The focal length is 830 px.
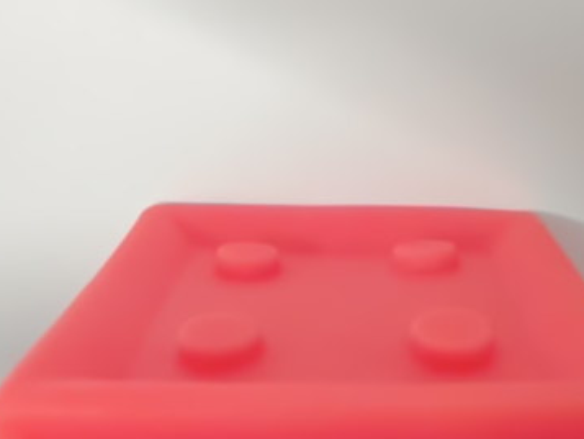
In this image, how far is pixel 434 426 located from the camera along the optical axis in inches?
2.72

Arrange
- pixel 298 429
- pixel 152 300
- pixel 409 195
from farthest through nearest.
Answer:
1. pixel 409 195
2. pixel 152 300
3. pixel 298 429

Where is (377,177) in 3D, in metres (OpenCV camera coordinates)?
(0.012, -0.006, 0.112)

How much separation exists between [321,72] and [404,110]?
0.012 metres

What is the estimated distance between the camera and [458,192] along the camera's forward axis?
0.112 meters

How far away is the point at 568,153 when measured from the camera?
109 mm

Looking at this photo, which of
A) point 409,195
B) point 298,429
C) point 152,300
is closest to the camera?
point 298,429

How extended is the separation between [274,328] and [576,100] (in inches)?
2.06

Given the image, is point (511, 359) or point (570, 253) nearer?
point (511, 359)

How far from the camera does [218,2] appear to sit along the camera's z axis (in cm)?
10.7

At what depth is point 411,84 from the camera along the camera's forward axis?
10.8 centimetres

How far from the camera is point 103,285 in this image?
9.2 cm

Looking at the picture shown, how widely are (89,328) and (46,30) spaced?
0.149 ft

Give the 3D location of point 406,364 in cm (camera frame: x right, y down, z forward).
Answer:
(1.1, 1.4, 7.8)

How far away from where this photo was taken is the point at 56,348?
7.9cm

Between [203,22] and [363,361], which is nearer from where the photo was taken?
[363,361]

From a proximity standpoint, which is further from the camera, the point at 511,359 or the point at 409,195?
the point at 409,195

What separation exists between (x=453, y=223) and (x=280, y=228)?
0.023m

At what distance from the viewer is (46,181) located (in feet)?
0.380

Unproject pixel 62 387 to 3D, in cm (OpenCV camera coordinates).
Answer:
(-1.9, 1.4, 7.3)

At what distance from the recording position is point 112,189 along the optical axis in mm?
116

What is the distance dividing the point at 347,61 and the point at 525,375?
50 mm

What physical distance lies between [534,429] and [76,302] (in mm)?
48
